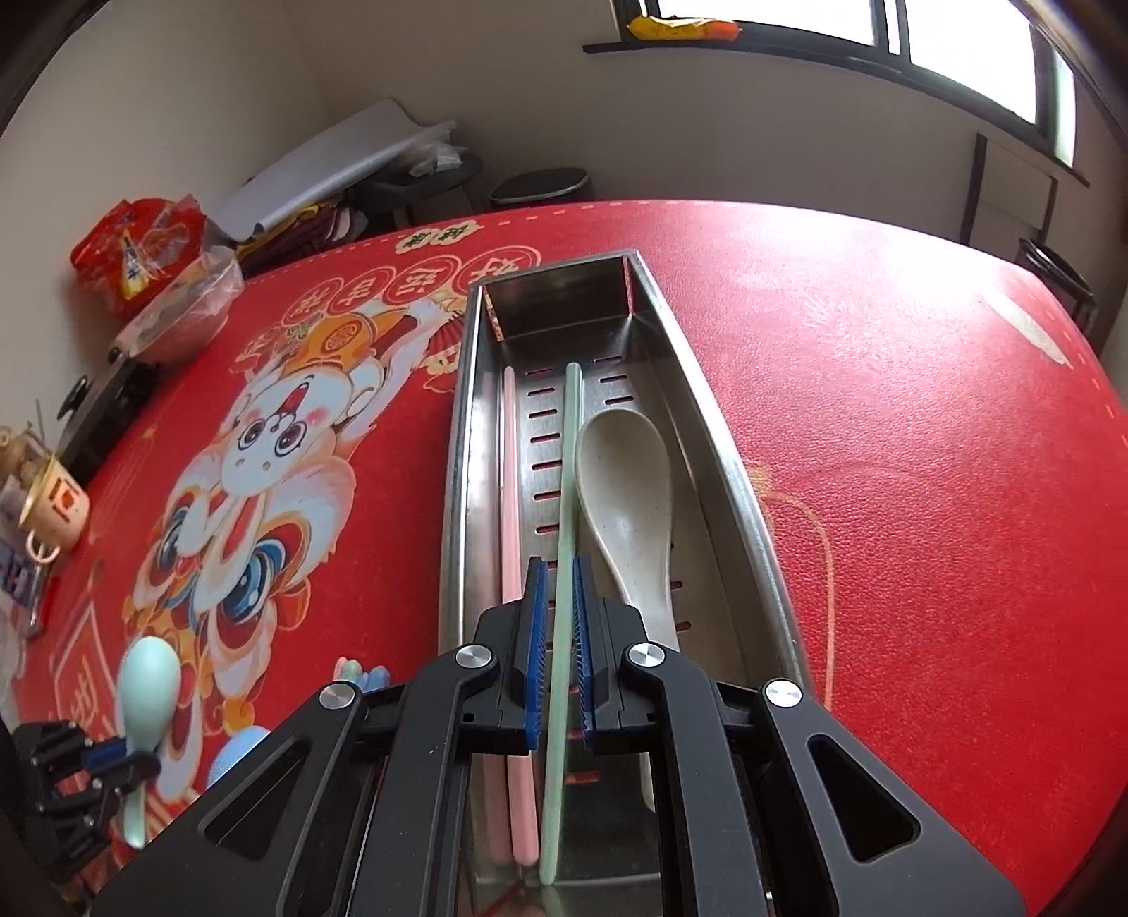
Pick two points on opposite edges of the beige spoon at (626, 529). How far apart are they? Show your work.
Physical size ~ 2.9 cm
Edge pixels: (591, 531), (671, 528)
Size in the image = sqrt((671 - 591)**2 + (531 - 528)**2) = 80 px
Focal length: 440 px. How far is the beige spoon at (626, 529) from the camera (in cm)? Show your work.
Depth = focal length * physical size / size in the image = 440 * 2.9 / 80 = 15.9 cm
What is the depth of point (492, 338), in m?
0.23
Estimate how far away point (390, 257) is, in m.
0.40
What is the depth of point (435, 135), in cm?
78.7
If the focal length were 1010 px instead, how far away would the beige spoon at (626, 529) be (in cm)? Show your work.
Depth = focal length * physical size / size in the image = 1010 * 2.9 / 80 = 36.6 cm
